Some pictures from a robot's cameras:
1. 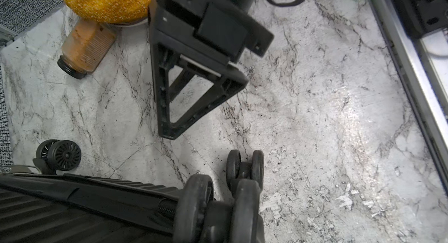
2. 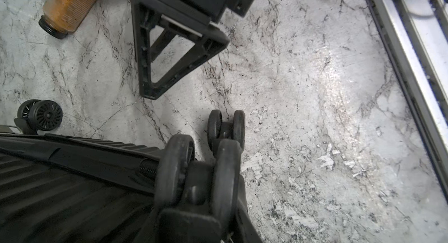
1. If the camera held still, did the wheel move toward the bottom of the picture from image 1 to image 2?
no
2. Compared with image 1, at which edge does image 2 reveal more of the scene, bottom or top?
bottom
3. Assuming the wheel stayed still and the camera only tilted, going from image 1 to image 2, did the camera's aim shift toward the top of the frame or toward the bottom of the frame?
toward the bottom of the frame
